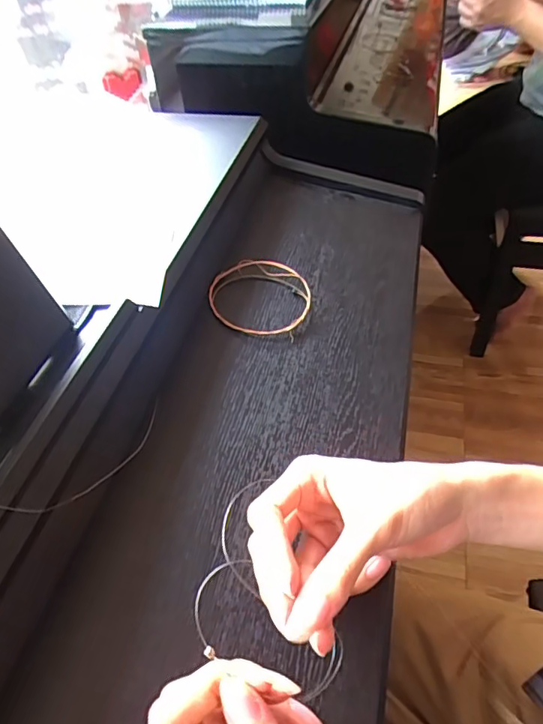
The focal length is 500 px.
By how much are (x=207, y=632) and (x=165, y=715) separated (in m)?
0.090

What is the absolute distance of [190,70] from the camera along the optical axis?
78.1cm

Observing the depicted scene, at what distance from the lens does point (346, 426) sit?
390 millimetres

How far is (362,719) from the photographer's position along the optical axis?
0.886 ft

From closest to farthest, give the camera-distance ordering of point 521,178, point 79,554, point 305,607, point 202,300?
point 305,607, point 79,554, point 202,300, point 521,178

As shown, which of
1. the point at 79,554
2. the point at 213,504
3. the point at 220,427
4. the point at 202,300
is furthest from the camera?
the point at 202,300

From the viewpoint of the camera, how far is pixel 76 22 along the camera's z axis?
2.861ft

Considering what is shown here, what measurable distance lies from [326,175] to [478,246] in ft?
2.399

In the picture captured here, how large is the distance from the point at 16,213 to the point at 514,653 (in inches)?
46.69

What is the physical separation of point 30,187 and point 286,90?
2.225 ft

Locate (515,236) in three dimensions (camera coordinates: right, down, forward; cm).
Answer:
(57.2, -29.4, 116.9)

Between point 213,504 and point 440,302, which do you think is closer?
point 213,504

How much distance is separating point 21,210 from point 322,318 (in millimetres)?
918

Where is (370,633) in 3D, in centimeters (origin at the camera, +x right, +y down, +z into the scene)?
(5.9, 16.2, 29.7)

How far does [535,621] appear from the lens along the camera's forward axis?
1.576 ft

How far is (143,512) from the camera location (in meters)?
0.327

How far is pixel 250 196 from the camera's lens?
566 millimetres

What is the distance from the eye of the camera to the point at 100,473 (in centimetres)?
32.1

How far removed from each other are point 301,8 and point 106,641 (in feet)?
2.626

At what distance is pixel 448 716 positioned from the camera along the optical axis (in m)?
0.461

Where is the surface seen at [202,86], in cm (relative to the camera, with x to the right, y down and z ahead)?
(-11.2, -44.5, 80.5)

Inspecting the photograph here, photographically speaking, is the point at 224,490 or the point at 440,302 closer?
the point at 224,490
